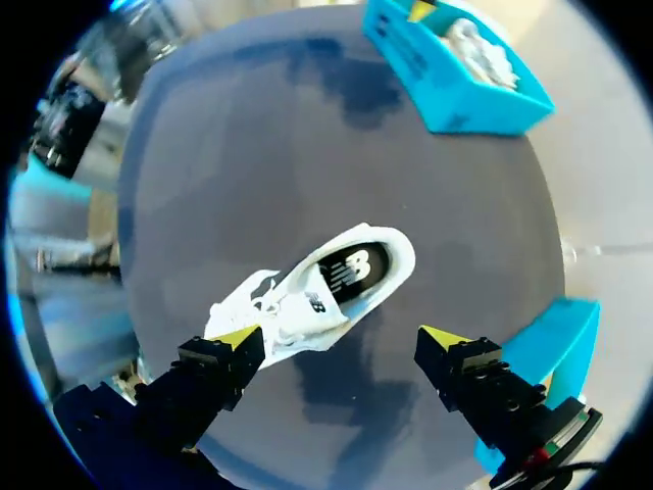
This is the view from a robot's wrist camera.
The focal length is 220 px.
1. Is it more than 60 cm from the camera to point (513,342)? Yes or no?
No.
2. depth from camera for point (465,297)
30 cm.
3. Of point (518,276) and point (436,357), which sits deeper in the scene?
Point (518,276).
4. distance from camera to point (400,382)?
28 cm.
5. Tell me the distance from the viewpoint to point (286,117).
29 cm.
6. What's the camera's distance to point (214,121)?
28 cm.
